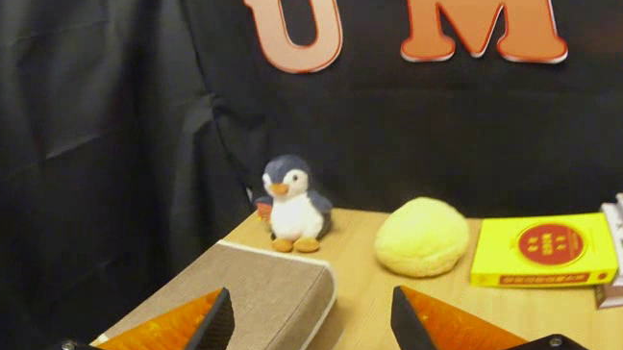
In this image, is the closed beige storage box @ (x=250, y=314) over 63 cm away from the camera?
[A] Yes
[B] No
B
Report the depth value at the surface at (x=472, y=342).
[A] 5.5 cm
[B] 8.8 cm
B
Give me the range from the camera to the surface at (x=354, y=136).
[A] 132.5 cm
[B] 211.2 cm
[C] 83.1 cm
C
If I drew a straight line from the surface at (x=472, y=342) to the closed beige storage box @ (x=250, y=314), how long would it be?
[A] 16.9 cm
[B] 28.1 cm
B
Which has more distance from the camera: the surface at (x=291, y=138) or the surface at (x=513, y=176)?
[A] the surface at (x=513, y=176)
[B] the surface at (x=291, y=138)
B
